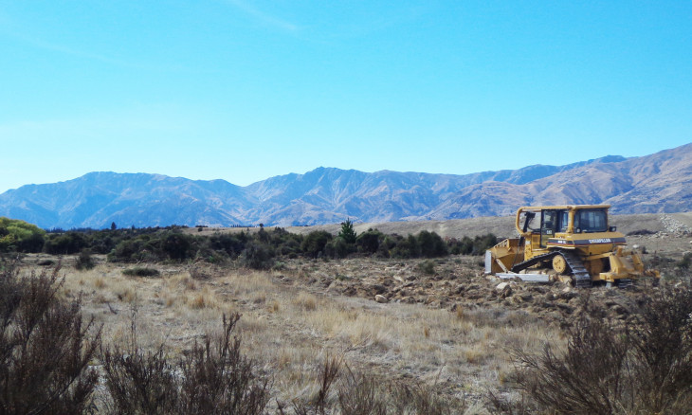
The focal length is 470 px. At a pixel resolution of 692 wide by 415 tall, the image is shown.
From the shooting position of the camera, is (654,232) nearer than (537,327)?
No

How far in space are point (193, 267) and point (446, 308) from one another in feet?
40.7

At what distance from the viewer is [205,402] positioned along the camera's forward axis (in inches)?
137

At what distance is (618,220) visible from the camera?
62312 millimetres

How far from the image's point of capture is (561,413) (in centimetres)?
417

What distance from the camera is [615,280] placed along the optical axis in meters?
14.3

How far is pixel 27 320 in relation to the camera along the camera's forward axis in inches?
178

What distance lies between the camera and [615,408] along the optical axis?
3.94 m

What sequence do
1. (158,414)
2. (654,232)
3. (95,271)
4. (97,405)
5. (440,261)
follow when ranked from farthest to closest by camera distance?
(654,232), (440,261), (95,271), (97,405), (158,414)

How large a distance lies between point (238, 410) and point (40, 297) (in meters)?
3.26

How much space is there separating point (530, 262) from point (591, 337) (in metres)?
12.6

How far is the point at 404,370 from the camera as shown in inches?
275

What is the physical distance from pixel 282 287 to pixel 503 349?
9.93 meters

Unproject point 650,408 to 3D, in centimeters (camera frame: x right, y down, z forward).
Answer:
(254, 168, 392)

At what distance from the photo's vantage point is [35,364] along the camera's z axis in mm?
3352

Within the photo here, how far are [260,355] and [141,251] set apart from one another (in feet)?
71.7

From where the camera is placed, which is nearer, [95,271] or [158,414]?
[158,414]

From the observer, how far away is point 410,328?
31.5 feet

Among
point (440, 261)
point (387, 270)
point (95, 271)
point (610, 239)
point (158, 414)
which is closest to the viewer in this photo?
point (158, 414)

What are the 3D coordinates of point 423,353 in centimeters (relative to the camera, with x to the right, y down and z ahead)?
(128, 242, 779)

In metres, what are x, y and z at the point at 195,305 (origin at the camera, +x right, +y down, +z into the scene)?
(-3.71, 2.42, 11.61)

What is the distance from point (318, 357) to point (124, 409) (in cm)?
355

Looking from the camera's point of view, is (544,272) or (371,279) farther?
(371,279)
